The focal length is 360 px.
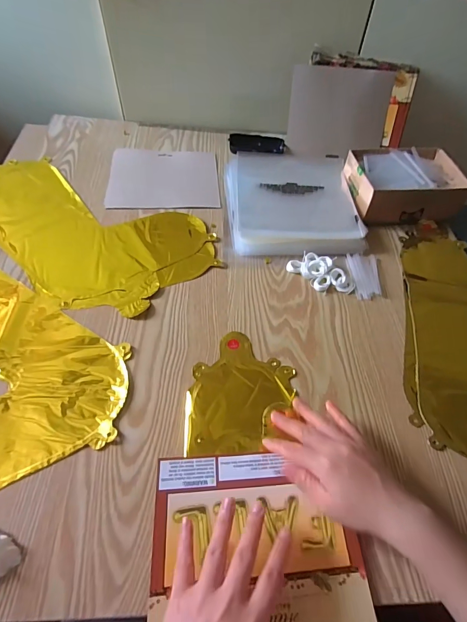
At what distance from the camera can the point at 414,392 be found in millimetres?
447

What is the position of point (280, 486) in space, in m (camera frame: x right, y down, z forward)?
(0.049, 0.183, 0.377)

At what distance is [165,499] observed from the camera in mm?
364

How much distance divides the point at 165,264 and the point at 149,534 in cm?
35.1

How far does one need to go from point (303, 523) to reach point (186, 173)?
60.3 cm

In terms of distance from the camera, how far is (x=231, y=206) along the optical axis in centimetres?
61.6

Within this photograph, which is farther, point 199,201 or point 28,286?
point 199,201

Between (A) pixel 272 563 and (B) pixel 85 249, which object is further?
(B) pixel 85 249

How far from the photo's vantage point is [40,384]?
439 millimetres

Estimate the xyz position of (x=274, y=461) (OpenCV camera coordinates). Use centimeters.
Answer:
(4.5, 16.2, 38.9)

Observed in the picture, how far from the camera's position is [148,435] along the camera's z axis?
0.408 metres

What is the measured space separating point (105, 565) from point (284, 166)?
2.122 ft

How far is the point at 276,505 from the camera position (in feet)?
1.197

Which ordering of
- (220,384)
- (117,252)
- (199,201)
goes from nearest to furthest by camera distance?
1. (220,384)
2. (117,252)
3. (199,201)

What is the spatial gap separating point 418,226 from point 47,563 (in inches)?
27.26

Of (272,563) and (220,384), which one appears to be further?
(220,384)

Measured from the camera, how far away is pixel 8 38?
971mm

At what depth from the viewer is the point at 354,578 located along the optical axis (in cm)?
32.9

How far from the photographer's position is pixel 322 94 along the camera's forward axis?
687 mm

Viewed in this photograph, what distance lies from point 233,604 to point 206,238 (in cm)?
46.3

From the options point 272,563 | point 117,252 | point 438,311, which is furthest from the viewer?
point 117,252

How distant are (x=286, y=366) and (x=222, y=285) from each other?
15.7 centimetres

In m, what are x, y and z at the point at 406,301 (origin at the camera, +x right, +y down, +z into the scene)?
(0.262, -0.016, 0.533)
